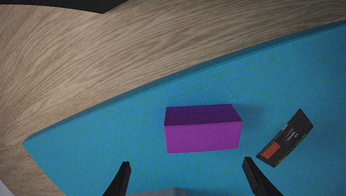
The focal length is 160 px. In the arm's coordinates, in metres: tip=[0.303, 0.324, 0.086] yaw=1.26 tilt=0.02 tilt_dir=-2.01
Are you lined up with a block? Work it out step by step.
Block: at (201, 128)
Where the gripper would land: (185, 133)
Offset right in the picture ≈ 0.011 m
Offset up in the picture ≈ 0.031 m
Picture right, in the arm's axes = (cos(yaw), sin(yaw)) = (cos(1.26), sin(1.26)) = (0.306, 0.952)
Picture up, in the arm's axes = (-sin(yaw), cos(yaw)) = (-0.952, 0.306)
Move = offset right × picture right + offset up × picture up = 0.011 × (0.306, 0.952) + 0.031 × (-0.952, 0.306) = (-0.026, 0.020) m
Target = tip + move = (0.303, 0.324) + (-0.026, 0.020) = (0.277, 0.344) m
Length of the move = √((-0.026)² + 0.020²) = 0.033 m
Lined up (within 0.02 m)? 0.033 ≥ 0.02, so no
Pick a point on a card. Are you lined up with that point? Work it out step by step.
Card: at (286, 140)
Where the gripper would land: (185, 133)
Offset right in the picture ≈ 0.137 m
Offset up in the picture ≈ -0.020 m
Picture right, in the arm's axes = (cos(yaw), sin(yaw)) = (cos(1.26), sin(1.26)) = (0.306, 0.952)
Picture up, in the arm's axes = (-sin(yaw), cos(yaw)) = (-0.952, 0.306)
Move = offset right × picture right + offset up × picture up = 0.137 × (0.306, 0.952) + (-0.020) × (-0.952, 0.306) = (0.061, 0.124) m
Target = tip + move = (0.303, 0.324) + (0.061, 0.124) = (0.364, 0.448) m
Length of the move = √(0.061² + 0.124²) = 0.138 m
Lined up (within 0.02 m)? 0.138 ≥ 0.02, so no
